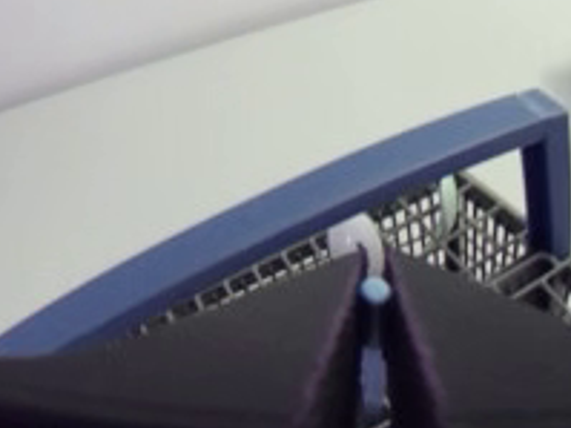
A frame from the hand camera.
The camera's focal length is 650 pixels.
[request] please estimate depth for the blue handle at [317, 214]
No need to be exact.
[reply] 171mm.
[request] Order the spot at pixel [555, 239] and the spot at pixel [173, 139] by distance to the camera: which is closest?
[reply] Pretty sure it's the spot at pixel [555, 239].
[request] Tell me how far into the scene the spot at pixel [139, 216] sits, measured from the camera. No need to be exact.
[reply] Estimated at 504mm.
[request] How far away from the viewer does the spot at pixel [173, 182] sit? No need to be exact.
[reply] Somewhere near 523mm.
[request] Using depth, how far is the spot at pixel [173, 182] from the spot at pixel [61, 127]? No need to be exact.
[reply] It's about 166mm.
